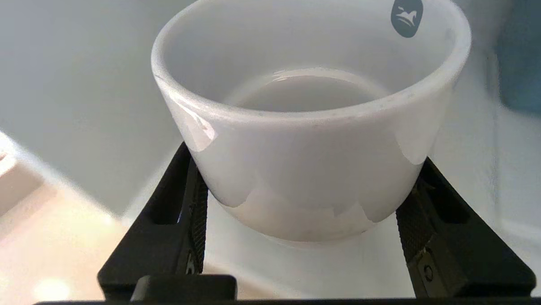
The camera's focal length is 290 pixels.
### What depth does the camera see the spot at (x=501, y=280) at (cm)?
6.2

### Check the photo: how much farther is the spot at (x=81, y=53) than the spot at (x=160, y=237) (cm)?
7.1

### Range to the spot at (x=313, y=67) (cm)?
12.6

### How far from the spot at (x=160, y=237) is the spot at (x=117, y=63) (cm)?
13.1

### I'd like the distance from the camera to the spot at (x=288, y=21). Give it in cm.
11.4

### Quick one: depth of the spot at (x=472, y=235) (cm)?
7.2

